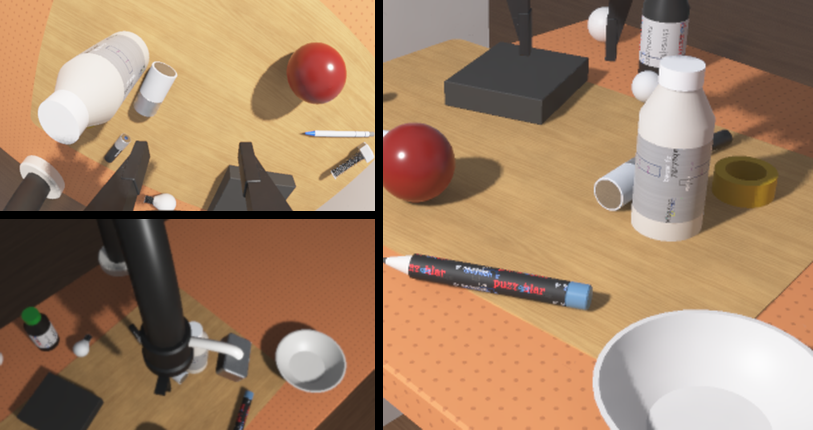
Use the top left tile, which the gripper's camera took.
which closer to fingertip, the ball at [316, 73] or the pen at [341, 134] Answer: ball
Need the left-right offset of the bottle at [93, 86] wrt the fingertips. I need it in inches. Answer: left 2.4
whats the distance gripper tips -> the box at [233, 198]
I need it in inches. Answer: 7.5
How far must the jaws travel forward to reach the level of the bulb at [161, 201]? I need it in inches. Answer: 3.7
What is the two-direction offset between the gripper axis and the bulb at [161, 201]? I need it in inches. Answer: left 2.3, then down 7.1
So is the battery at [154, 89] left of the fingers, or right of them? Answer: left
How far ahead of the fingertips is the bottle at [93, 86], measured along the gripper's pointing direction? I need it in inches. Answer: 0.7
